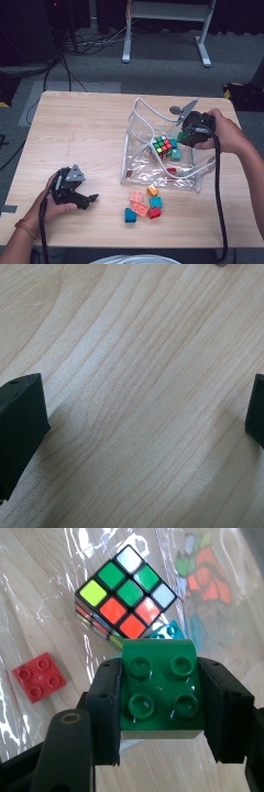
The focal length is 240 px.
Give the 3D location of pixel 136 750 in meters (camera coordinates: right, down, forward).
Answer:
(0.005, 0.090, 0.237)

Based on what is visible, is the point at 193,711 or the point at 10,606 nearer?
the point at 193,711

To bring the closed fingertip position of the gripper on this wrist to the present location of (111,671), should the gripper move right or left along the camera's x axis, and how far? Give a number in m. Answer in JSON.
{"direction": "left", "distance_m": 0.020}

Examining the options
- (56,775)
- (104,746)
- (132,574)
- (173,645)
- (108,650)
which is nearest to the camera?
(56,775)

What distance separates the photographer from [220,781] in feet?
0.857

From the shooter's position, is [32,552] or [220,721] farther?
[32,552]

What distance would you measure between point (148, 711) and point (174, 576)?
0.651 ft

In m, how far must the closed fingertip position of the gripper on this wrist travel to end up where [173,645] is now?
0.018

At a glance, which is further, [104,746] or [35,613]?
[35,613]

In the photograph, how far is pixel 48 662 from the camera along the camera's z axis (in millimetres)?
195

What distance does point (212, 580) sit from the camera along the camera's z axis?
26.2cm

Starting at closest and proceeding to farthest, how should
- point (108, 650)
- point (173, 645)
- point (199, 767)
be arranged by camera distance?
point (173, 645) → point (108, 650) → point (199, 767)

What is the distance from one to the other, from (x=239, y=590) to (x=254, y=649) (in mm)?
72

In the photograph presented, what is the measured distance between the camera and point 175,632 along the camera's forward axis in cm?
22.4

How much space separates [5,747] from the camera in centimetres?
20.7

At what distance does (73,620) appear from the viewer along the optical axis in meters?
0.222

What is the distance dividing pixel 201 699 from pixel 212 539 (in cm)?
23.8

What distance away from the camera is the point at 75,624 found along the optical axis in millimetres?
223

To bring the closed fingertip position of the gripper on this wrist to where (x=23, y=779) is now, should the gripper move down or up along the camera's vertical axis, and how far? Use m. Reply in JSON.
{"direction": "down", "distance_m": 0.024}

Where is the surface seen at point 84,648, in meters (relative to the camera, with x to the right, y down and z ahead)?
(-0.044, -0.011, 0.225)

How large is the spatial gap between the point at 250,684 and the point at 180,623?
11.2 cm

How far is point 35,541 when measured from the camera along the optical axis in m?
0.214

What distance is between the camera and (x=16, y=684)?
0.209m

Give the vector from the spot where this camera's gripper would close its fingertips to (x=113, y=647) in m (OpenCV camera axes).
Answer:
(-0.030, -0.019, 0.119)

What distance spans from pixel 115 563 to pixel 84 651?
0.283 ft

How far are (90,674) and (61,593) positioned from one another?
79 millimetres

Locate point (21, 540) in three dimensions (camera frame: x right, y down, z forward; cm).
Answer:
(-9.7, -10.5, 21.1)
